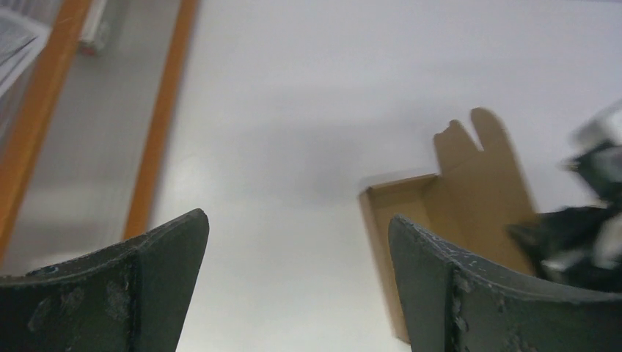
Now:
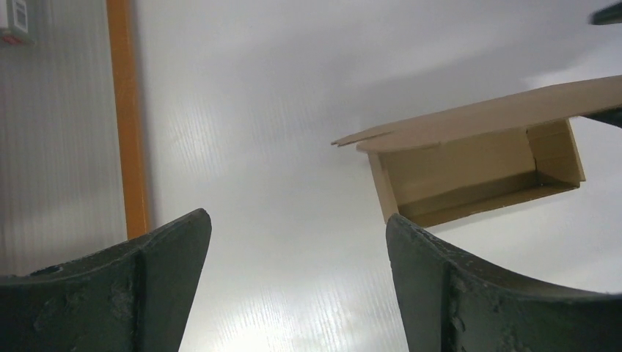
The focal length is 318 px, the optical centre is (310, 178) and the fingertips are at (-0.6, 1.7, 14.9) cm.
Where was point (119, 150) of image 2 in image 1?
[143, 151]
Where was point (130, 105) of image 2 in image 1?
[163, 120]
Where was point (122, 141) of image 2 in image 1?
[148, 145]
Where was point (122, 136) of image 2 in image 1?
[149, 141]
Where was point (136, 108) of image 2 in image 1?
[167, 124]
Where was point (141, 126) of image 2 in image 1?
[165, 139]
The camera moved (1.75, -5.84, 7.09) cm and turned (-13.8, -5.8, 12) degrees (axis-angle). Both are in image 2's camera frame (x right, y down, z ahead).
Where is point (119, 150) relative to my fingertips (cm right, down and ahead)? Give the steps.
Match in image 1: (143, 151)
Lens distortion: small
Without the rotation = (143, 151) rotated by (13.8, 5.8, -12) degrees = (167, 107)
Disparity in x = 167 − 119 = 48 px
Pixels from centre = 167 − 310 = -143 px
Depth = (focal length × move right − pixels from centre × move ahead) ÷ disparity = (318 × 1.75 − (-143) × 7.09) ÷ 48 = (556.5 − (-1013.87)) ÷ 48 = 1570.37 ÷ 48 = 32.7 cm
Right of the camera ≈ -19.8 cm
Down from the camera ≈ -2.8 cm
From the fingertips = (right, down, depth) − fingertips = (-19.8, -2.8, 32.7) − (-0.6, 1.7, 14.9) = (-19.2, -4.5, 17.8) cm
Between the fingers? no
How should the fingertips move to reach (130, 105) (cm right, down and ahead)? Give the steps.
Match in image 1: (163, 120)
Lens distortion: small
Without the rotation = (163, 120) rotated by (13.8, 5.8, -12) degrees = (176, 71)
Disparity in x = 176 − 130 = 46 px
Pixels from centre = 176 − 310 = -134 px
Depth = (focal length × move right − pixels from centre × move ahead) ÷ disparity = (318 × 1.75 − (-134) × 7.09) ÷ 46 = (556.5 − (-950.06)) ÷ 46 = 1506.56 ÷ 46 = 32.8 cm
Right of the camera ≈ -18.7 cm
Down from the camera ≈ -7.6 cm
From the fingertips = (right, down, depth) − fingertips = (-18.7, -7.6, 32.8) − (-0.6, 1.7, 14.9) = (-18.1, -9.3, 17.9) cm
Between the fingers? no
